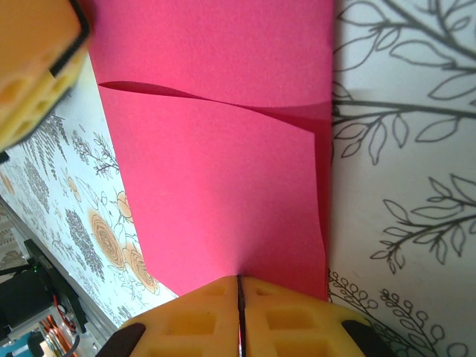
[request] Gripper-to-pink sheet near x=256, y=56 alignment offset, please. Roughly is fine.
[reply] right 0.00 metres, then up 0.07 metres
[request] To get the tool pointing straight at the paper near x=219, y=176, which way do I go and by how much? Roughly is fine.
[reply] left 0.01 metres, then up 0.04 metres
